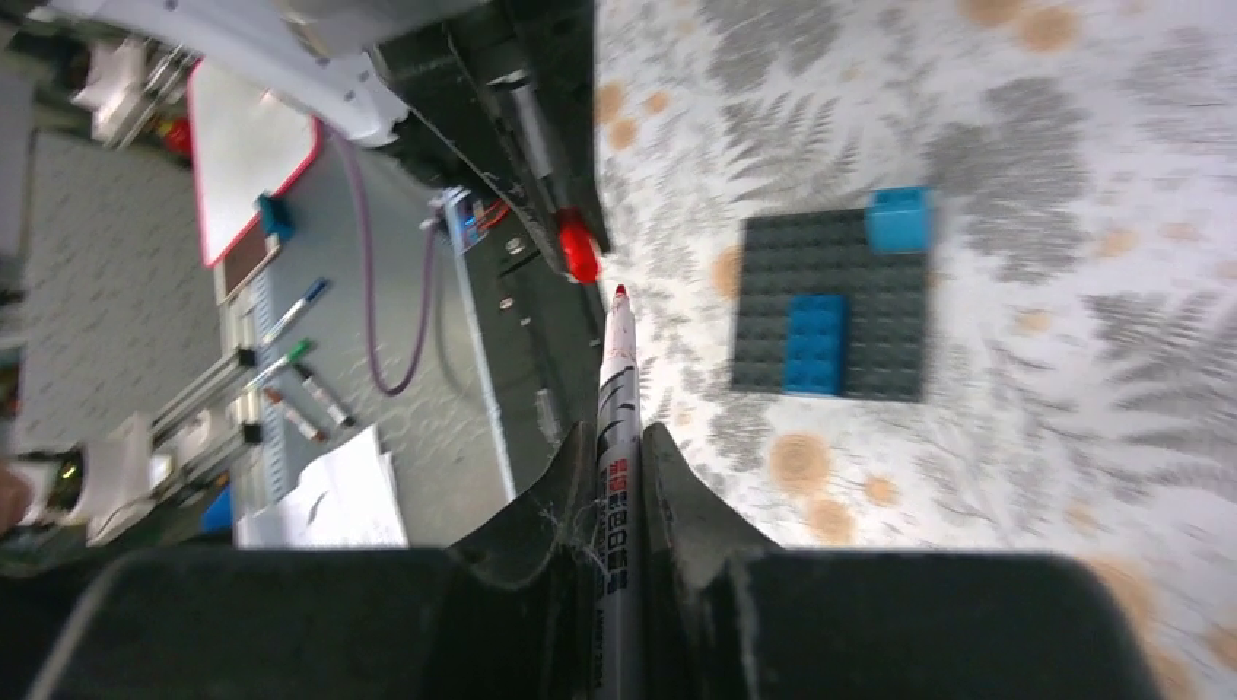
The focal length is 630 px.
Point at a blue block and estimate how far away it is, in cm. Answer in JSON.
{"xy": [899, 212], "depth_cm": 37.6}
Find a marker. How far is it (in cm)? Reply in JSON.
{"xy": [625, 375], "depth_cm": 14.7}
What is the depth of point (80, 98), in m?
1.180
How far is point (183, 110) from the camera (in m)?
1.213
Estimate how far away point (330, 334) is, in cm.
74.5
